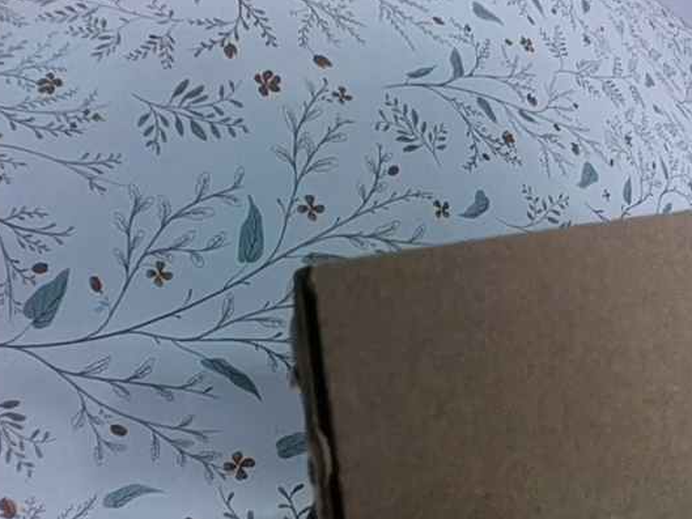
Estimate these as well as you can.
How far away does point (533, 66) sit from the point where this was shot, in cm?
approximately 33.1 centimetres
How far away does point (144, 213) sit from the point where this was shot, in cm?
approximately 20.9 centimetres
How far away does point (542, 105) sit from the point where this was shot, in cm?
approximately 32.5 centimetres
